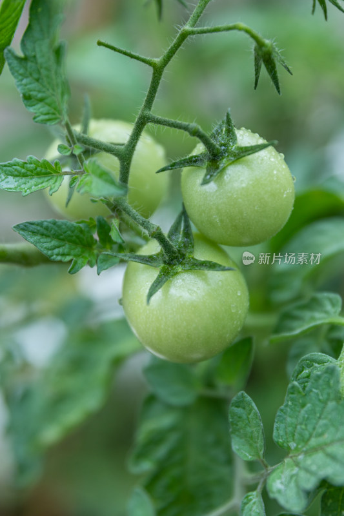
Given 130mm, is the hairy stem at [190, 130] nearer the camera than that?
No.
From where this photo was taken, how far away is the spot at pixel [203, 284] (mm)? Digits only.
266
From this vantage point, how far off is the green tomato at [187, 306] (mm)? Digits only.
264
